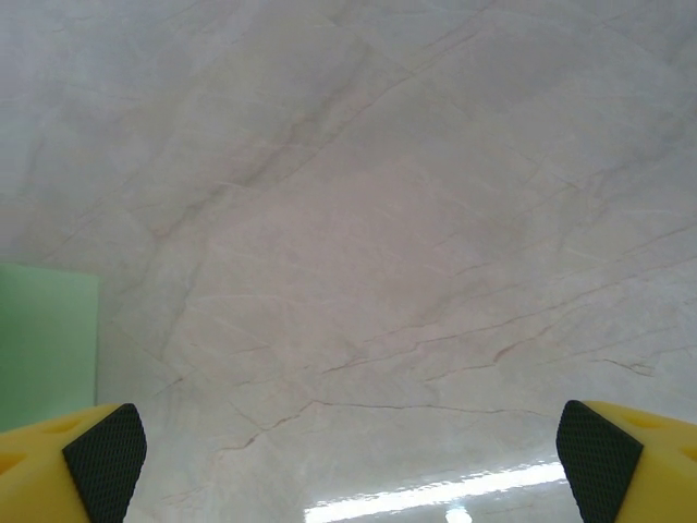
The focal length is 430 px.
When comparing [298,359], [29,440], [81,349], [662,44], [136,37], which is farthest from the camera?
[81,349]

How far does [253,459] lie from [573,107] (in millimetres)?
229

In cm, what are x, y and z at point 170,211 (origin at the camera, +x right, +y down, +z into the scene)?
(-9.7, -2.9, 23.9)

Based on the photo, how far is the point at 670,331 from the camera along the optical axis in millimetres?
165

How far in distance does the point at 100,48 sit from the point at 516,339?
278mm

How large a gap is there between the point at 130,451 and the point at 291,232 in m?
0.139

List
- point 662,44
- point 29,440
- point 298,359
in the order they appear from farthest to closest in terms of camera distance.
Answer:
point 298,359
point 662,44
point 29,440

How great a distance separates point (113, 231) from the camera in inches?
10.00

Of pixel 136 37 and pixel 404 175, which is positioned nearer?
pixel 404 175

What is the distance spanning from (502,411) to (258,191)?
0.513 feet

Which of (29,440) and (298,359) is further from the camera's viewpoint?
(298,359)

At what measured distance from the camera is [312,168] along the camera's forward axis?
0.210 metres

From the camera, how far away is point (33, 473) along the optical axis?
2.50 inches

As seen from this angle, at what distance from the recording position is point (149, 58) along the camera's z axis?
239mm

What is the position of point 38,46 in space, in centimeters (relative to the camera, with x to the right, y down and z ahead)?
(-19.1, -13.6, 26.6)

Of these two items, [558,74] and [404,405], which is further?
[404,405]

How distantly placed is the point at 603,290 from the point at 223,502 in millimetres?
223

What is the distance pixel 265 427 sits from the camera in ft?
0.745

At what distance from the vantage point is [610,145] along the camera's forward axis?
0.168m

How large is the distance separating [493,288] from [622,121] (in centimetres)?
8.2

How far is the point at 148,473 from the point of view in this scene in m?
0.256

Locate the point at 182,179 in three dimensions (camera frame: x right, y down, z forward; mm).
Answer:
(-89, -46, 236)

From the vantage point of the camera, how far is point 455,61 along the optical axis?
0.608 ft
